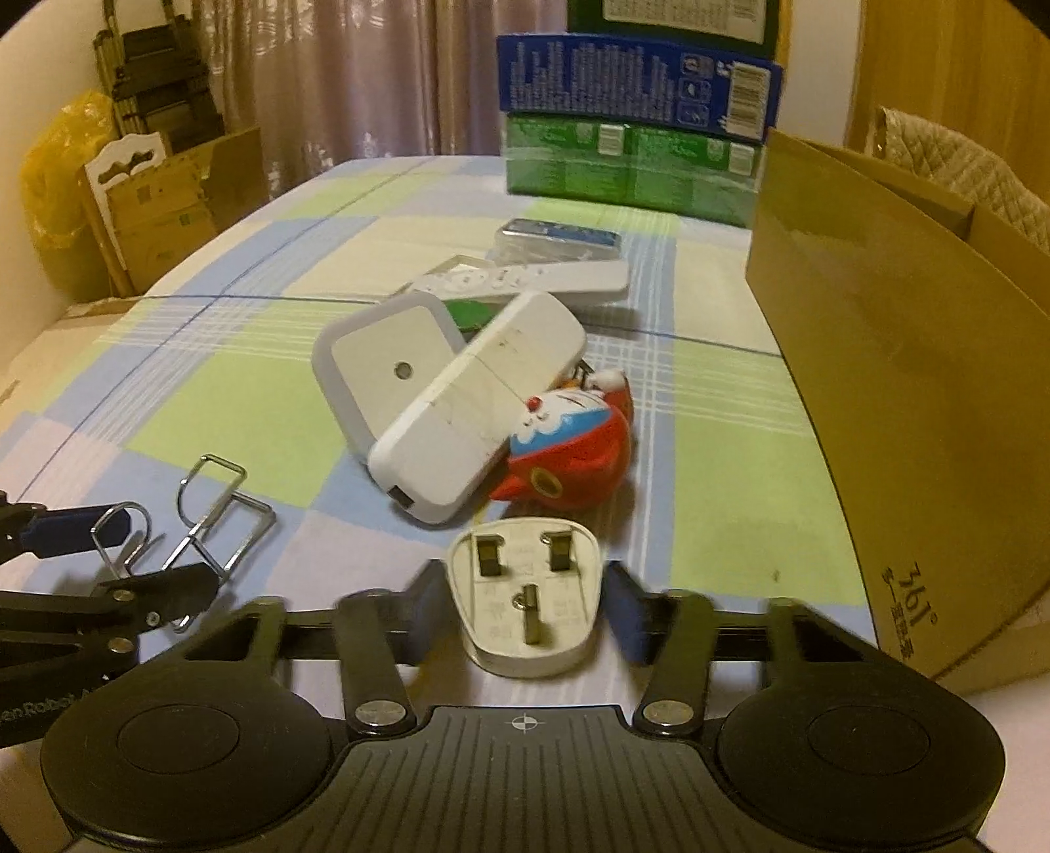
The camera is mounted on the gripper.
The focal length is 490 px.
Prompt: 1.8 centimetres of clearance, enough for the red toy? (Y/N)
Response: N

